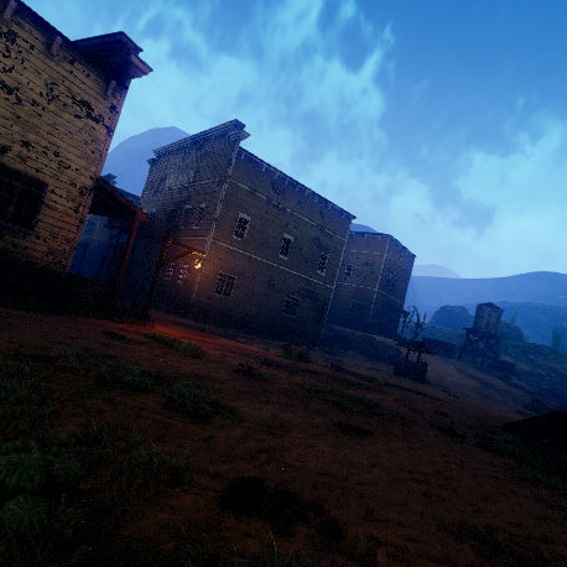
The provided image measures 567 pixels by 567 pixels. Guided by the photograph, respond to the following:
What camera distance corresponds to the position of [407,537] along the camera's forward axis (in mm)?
2960

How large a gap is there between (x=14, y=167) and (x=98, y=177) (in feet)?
7.99

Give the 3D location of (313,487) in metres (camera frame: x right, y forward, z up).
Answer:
(0.27, 3.57, -1.82)

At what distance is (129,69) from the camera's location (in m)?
12.4

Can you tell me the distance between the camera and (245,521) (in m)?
2.59

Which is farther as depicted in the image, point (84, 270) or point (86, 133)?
point (84, 270)

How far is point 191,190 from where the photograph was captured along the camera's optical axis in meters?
27.9

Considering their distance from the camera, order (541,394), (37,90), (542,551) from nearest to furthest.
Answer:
1. (542,551)
2. (37,90)
3. (541,394)

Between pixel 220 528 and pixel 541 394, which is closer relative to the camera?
pixel 220 528

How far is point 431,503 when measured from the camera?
382 cm

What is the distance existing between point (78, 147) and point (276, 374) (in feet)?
28.8

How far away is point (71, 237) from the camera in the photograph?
11.9 m

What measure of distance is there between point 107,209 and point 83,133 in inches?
143

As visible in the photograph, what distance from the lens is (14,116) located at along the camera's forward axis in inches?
396

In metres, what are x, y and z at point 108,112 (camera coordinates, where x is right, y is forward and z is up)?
(-5.46, 12.21, 5.34)

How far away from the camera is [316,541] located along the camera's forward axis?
8.56 ft

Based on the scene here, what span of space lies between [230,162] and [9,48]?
15.5m

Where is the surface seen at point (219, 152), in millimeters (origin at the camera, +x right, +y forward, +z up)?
(-4262, 26202, 8690)

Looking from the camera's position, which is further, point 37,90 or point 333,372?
point 333,372

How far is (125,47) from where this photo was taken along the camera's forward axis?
12926 millimetres

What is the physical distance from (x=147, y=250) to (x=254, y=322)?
1060 cm

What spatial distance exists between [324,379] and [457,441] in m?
5.16

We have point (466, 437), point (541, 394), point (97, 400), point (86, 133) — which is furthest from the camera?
point (541, 394)
